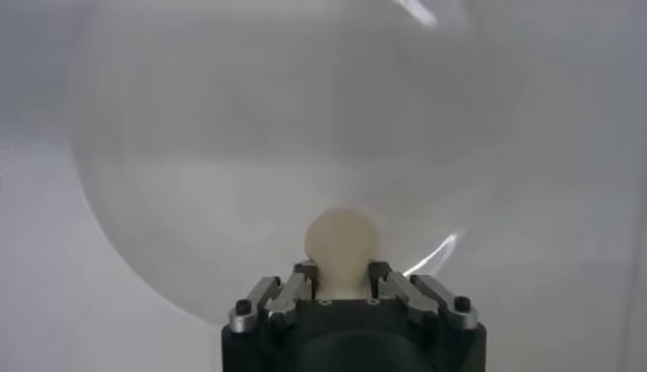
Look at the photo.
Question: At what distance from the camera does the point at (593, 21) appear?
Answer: ~28.6 centimetres

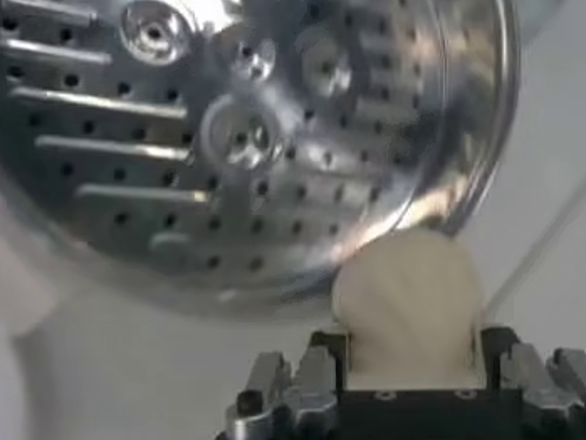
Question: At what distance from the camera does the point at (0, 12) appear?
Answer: ~31.6 centimetres

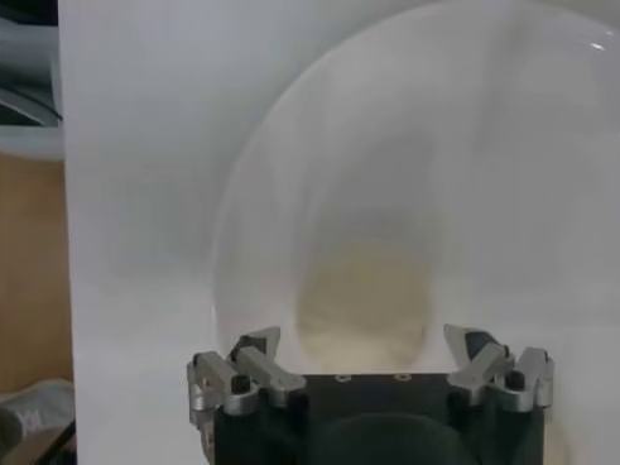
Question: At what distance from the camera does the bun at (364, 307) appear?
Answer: ~25.1 centimetres

